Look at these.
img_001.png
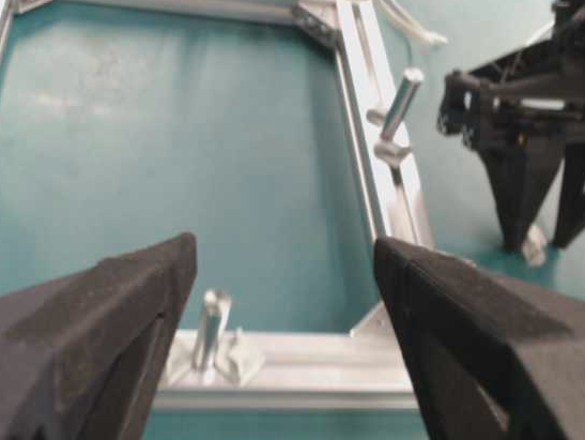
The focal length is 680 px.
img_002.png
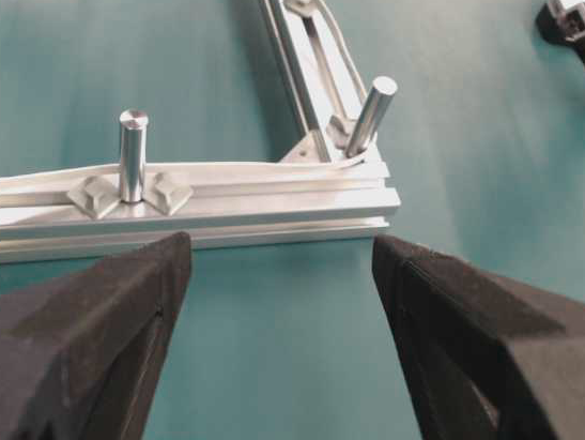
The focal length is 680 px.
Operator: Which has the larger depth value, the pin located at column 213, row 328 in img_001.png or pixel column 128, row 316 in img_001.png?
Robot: pin located at column 213, row 328 in img_001.png
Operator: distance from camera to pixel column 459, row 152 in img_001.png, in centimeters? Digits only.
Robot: 52.1
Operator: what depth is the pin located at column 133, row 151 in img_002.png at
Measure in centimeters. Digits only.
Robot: 30.3
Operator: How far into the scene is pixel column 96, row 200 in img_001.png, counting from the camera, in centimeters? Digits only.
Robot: 41.6
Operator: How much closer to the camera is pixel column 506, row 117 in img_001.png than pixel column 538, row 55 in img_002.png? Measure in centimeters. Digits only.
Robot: 12.5
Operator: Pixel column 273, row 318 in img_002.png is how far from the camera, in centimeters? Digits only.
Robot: 34.7
